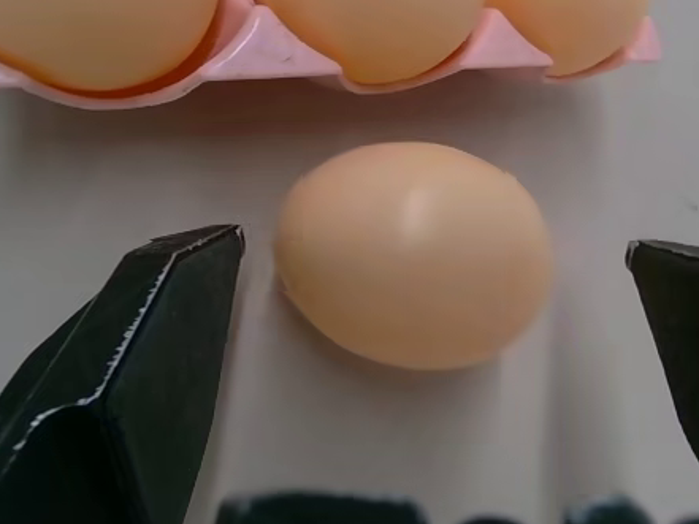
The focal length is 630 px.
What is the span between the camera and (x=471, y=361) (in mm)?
100

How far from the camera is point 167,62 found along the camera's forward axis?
3.80 inches

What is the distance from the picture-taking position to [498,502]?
0.110 m

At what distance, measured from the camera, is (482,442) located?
0.112 metres

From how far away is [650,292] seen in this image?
92mm

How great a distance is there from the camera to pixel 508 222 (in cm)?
9.6

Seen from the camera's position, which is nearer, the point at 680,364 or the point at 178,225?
the point at 680,364

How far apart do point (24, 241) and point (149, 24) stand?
1.62 inches

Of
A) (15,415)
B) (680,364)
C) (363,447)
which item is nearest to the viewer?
(15,415)

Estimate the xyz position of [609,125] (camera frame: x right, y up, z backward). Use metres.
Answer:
(0.062, 0.033, -0.144)

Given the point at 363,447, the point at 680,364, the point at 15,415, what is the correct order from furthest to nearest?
the point at 363,447 > the point at 680,364 > the point at 15,415

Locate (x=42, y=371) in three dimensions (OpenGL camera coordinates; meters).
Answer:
(-0.029, -0.010, -0.062)

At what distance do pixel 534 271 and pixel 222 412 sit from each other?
5.4cm

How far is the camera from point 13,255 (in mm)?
102

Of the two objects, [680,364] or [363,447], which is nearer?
[680,364]

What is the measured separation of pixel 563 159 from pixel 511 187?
0.143 ft

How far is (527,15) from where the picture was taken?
11.4 cm

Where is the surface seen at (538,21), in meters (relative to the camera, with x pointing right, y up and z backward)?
(0.036, 0.046, -0.115)

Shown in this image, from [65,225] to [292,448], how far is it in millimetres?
52

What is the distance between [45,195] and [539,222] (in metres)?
0.082

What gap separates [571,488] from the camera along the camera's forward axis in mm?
115

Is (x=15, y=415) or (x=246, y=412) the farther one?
(x=246, y=412)

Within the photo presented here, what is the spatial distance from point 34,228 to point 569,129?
11.0 centimetres
